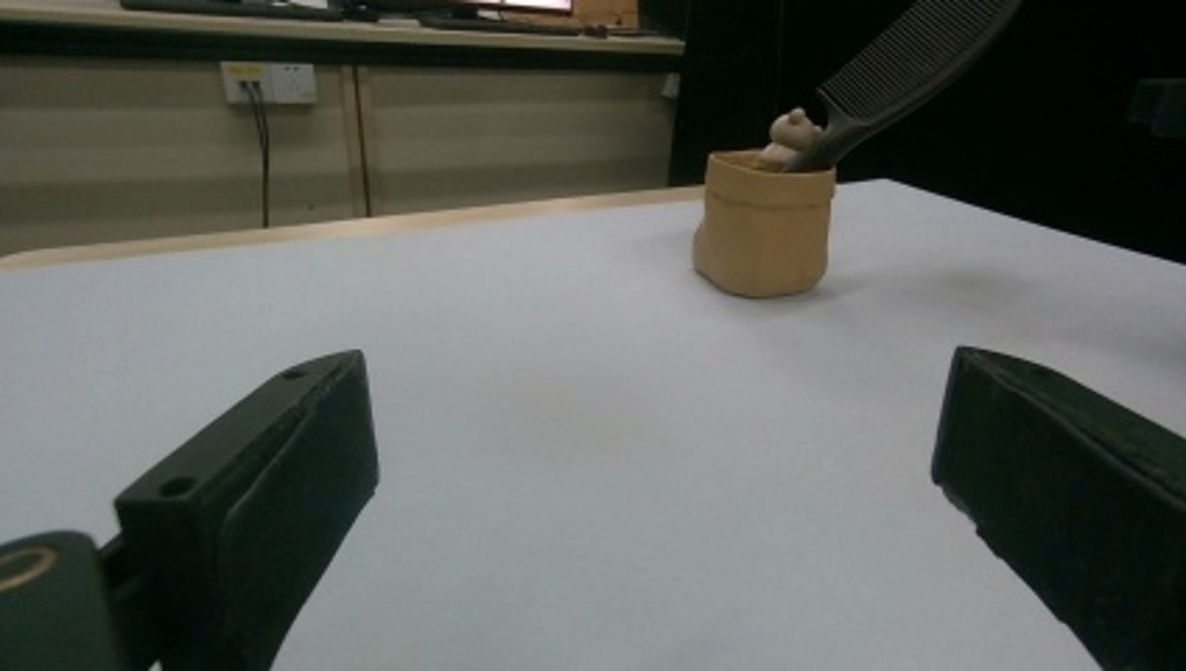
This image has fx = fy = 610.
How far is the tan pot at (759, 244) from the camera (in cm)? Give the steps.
Real size ≈ 7.2 cm
Edge pixels: (756, 293), (769, 171)
Size in the image = √((769 - 756)² + (293 - 171)²) = 123 px
Depth = focal length × real size / size in the image = 610 × 7.2 / 123 = 35.7 cm
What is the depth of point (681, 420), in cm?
25.7
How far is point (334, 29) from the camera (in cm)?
120.7
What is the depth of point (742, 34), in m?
1.334
